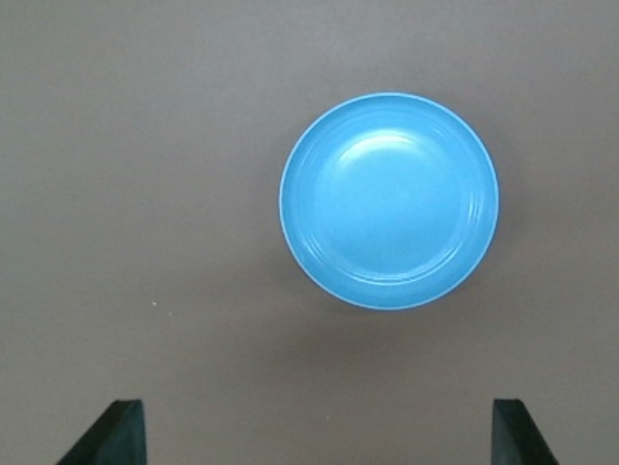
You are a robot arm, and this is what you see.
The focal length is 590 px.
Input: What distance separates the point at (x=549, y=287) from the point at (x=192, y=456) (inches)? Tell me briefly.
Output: approx 15.3 inches
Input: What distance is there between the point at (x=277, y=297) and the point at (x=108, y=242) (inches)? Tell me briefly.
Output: Straight line: 6.6 inches.
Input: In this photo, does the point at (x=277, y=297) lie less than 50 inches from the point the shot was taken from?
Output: Yes
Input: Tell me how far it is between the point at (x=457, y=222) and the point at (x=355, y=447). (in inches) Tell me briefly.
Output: Approximately 9.7 inches.
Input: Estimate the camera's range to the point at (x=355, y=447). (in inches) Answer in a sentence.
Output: The point at (x=355, y=447) sits about 23.5 inches away.
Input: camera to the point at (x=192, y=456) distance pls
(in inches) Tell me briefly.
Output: Estimated at 24.0 inches.
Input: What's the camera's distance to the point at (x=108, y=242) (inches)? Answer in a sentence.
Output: I'd say 22.7 inches.
